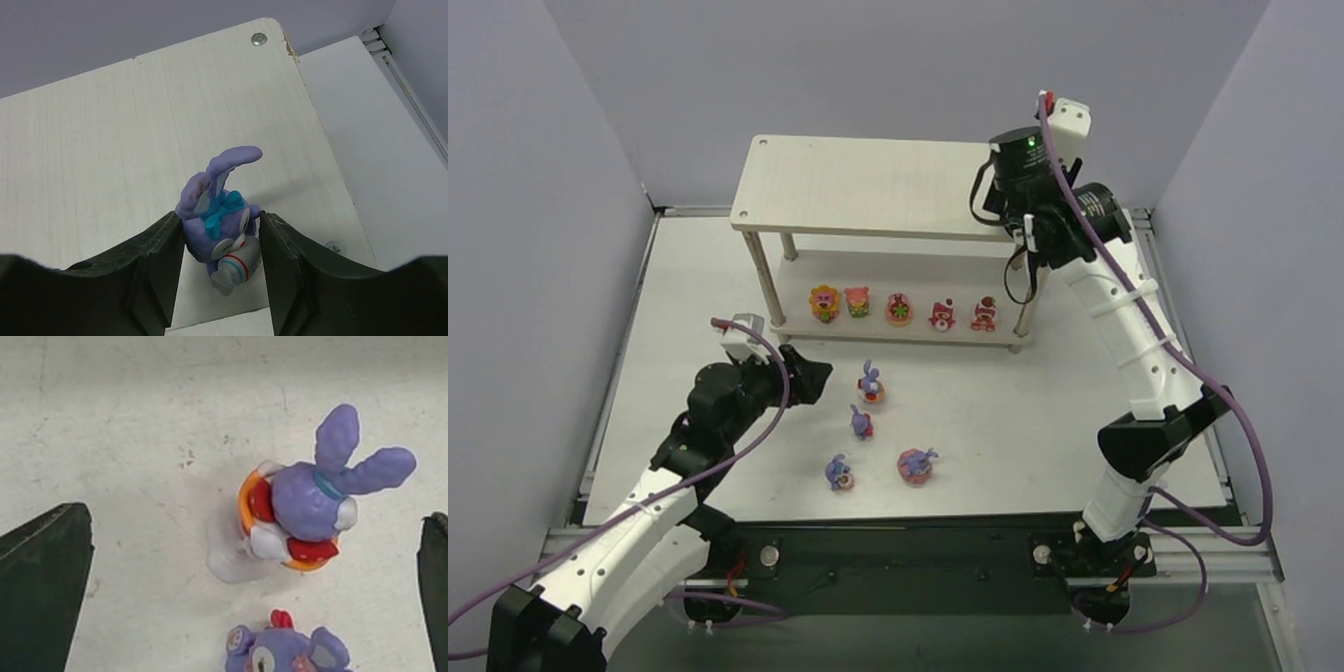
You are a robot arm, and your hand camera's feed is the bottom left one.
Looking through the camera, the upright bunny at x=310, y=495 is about 26.3 centimetres away.
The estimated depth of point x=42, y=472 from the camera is 29.6 centimetres.
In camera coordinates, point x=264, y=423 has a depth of 35.3 centimetres.
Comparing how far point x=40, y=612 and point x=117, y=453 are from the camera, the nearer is point x=40, y=612.
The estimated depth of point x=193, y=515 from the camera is 32.1 centimetres.
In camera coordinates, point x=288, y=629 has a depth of 28.2 centimetres.
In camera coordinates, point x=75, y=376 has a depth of 31.4 centimetres.
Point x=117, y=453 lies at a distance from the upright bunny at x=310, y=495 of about 10.0 centimetres.
